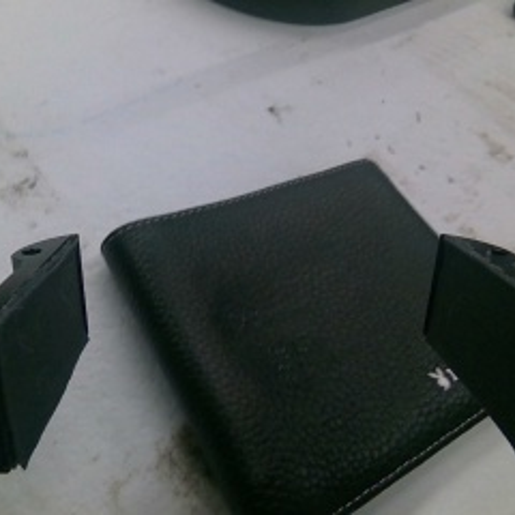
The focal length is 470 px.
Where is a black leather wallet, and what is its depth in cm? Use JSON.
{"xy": [275, 277], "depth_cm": 14.5}
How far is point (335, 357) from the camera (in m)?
0.133
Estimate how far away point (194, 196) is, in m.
0.181
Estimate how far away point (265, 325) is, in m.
0.135
